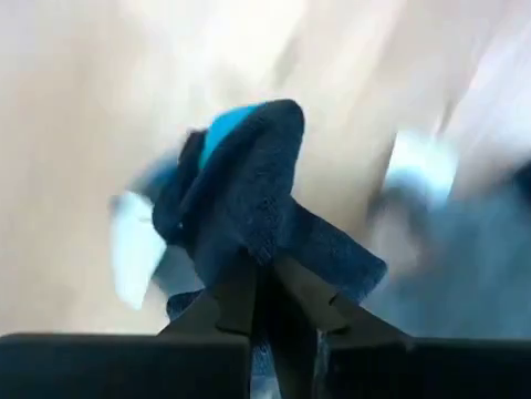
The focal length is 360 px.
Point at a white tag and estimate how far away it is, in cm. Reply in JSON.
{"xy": [137, 242], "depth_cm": 19.2}
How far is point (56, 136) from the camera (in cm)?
19.0
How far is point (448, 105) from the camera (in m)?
0.181
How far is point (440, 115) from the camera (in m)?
0.182
